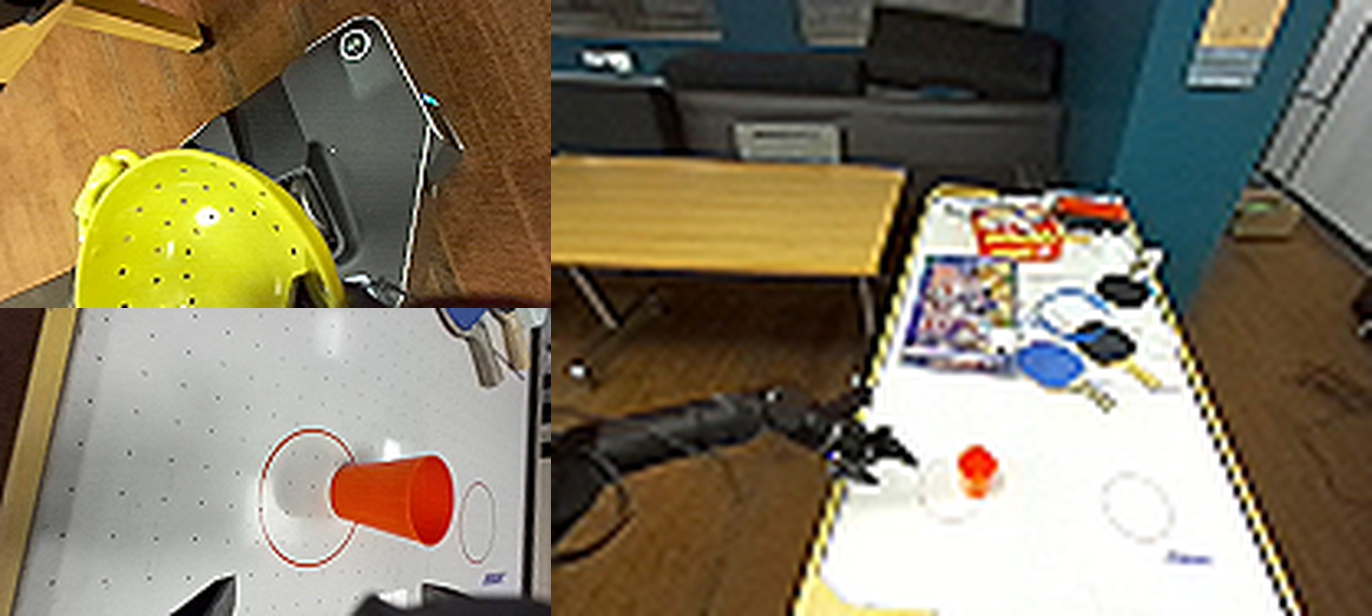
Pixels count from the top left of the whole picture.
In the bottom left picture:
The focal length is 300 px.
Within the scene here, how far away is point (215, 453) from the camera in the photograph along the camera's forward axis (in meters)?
0.217

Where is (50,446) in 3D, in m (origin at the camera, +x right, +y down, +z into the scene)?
(-0.122, -0.008, 0.162)

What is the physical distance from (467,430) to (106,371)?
0.464m

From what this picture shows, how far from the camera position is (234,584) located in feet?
0.403

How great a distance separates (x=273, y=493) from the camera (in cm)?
24.5

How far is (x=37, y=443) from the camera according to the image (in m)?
0.145

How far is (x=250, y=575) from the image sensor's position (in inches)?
9.18

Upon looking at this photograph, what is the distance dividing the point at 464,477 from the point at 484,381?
156mm

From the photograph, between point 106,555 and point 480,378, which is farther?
point 480,378

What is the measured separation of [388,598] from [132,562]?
27.9cm

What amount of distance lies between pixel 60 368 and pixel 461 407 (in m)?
0.467

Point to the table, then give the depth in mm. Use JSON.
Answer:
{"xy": [166, 430], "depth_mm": 197}

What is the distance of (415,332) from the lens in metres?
0.363

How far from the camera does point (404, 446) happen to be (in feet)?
1.143

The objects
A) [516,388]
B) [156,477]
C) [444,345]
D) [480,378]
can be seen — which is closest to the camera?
[156,477]

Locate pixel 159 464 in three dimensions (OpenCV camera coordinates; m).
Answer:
(-0.076, 0.001, 0.195)

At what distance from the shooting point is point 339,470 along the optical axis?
281 millimetres

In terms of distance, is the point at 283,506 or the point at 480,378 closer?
the point at 283,506
